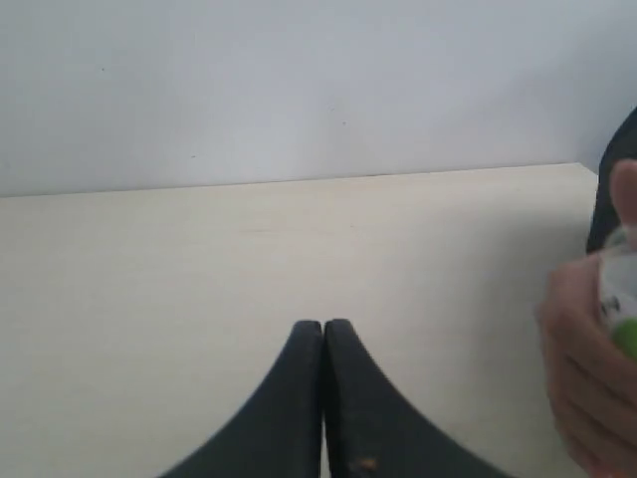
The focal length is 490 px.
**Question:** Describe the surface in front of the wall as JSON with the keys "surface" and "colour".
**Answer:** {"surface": "tabletop", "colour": "pale beige"}

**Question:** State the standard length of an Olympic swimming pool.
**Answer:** 50 metres

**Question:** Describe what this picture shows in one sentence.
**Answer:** A dark gripper points over a pale, mostly empty tabletop against a plain light wall, while a blurry hand at the right edge holds something white and green.

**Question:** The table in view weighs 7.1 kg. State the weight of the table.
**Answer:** 7.1 kg

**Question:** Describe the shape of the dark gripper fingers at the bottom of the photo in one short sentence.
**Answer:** Together they form a wedge that narrows towards the top.

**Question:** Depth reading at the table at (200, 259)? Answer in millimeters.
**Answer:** Roughly 508mm.

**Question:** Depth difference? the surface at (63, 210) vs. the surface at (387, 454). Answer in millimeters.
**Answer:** Something like 568mm.

